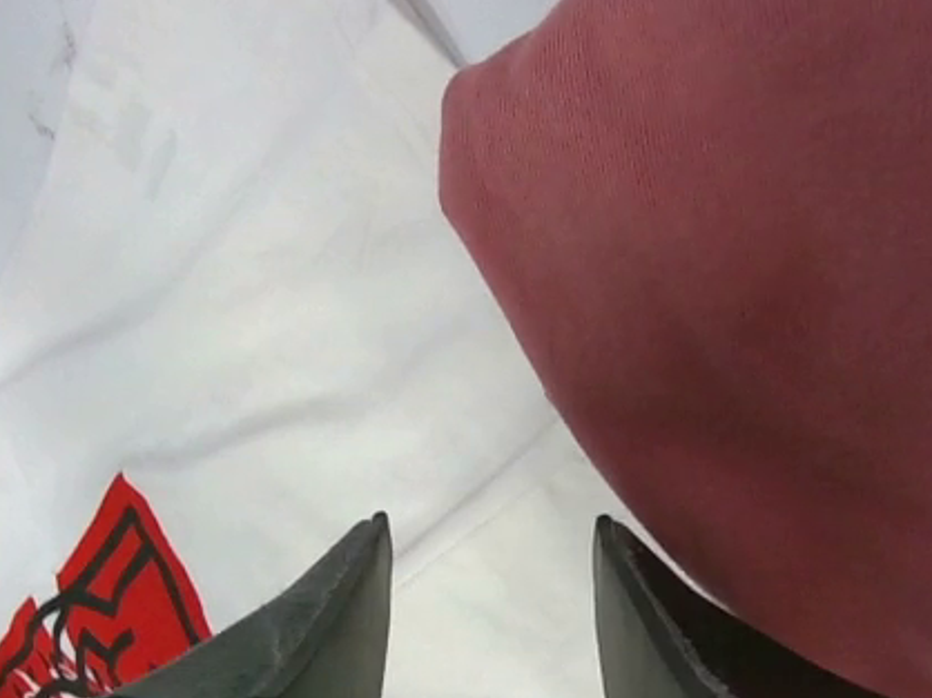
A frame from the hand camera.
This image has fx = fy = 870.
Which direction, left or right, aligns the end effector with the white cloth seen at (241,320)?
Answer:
left
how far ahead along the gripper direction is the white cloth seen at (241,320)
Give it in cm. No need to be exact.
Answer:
14
